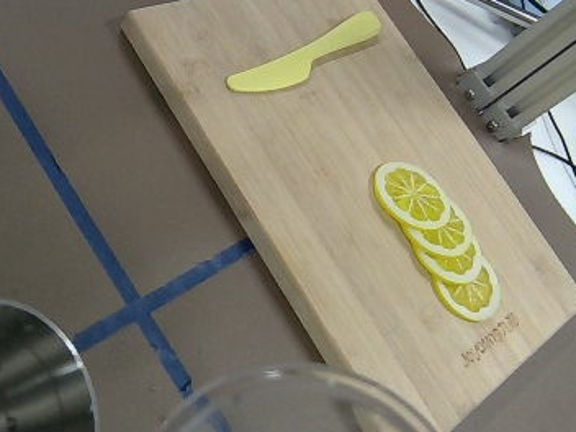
Operator: Guess how far the spot at pixel <213, 27> is from the lens.
Robot: About 51.7 cm
Operator: How far into the scene is the spot at pixel <51, 198>, counting from the camera?
Robot: About 41.2 cm
Operator: Which of these is closer to the viewer: the spot at pixel <450, 63> or the spot at pixel <100, 99>?
Robot: The spot at pixel <100, 99>
Operator: So how far is the spot at pixel <213, 27> from the spot at pixel <450, 63>?
Robot: About 24.5 cm
Operator: If I'm looking through this camera, how far away is the spot at pixel <275, 161>?
Robot: About 49.4 cm
Operator: Estimate how far from the lens the spot at pixel <442, 159> is.
Robot: About 58.5 cm
Operator: What is the distance between the spot at pixel <51, 198> and the spot at pixel <100, 99>, measured point to point?
Robot: About 8.1 cm
Operator: What distance separates the spot at pixel <292, 275> from the camera?
Robot: About 46.1 cm
